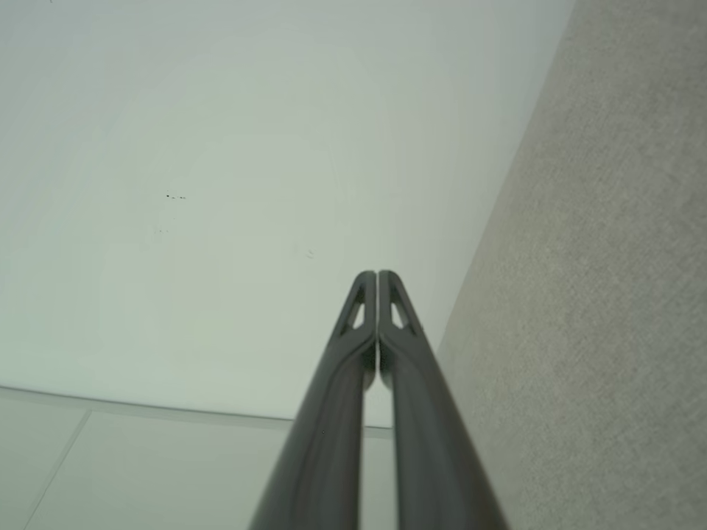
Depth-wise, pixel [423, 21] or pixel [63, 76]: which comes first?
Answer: pixel [423, 21]
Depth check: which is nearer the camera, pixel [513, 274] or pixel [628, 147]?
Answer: pixel [628, 147]
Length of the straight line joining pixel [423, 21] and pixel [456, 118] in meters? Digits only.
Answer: 0.139
